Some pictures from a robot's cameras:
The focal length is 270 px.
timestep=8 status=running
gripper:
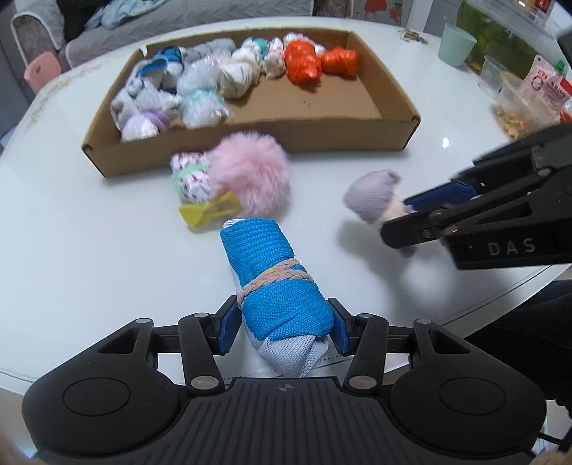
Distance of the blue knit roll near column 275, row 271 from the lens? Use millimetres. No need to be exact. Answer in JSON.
{"answer_mm": 137}
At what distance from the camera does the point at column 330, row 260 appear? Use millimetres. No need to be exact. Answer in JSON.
{"answer_mm": 185}
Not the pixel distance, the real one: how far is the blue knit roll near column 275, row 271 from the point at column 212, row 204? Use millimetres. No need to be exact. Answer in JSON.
{"answer_mm": 75}
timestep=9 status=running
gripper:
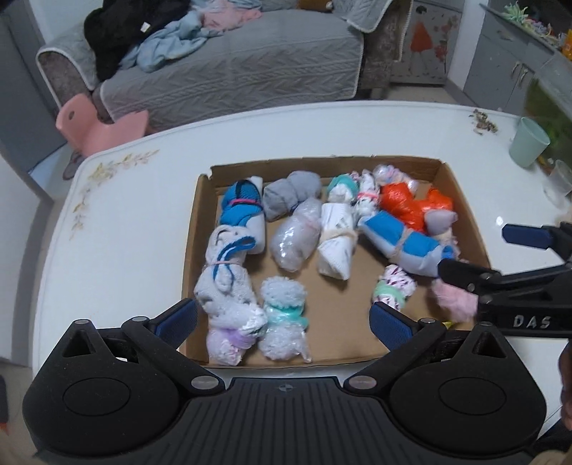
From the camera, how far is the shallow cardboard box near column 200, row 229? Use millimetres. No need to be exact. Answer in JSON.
{"answer_mm": 268}
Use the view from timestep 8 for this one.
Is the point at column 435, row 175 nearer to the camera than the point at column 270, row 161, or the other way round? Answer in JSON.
{"answer": "point at column 270, row 161"}
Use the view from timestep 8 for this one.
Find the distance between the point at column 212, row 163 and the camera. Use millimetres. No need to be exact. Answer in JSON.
{"answer_mm": 172}
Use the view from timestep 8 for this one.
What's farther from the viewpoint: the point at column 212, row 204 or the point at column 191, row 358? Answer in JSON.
{"answer": "point at column 212, row 204"}
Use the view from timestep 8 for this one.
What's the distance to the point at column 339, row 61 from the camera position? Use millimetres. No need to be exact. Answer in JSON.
{"answer_mm": 262}
